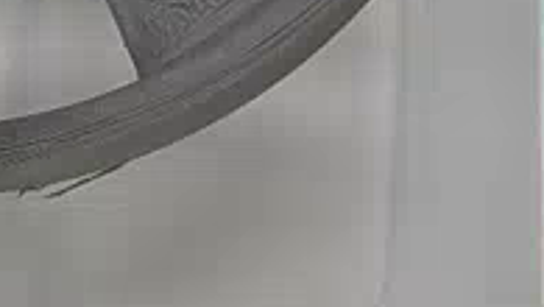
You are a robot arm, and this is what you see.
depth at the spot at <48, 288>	33.3 cm
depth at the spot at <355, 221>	45.3 cm
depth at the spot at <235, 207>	40.1 cm
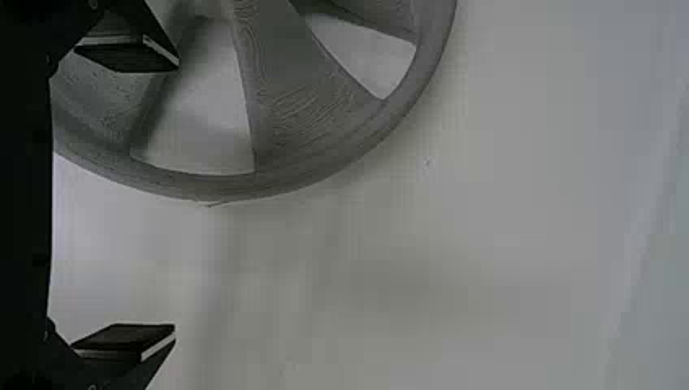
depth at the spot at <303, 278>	25.8 cm
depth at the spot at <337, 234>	26.1 cm
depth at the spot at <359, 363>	27.1 cm
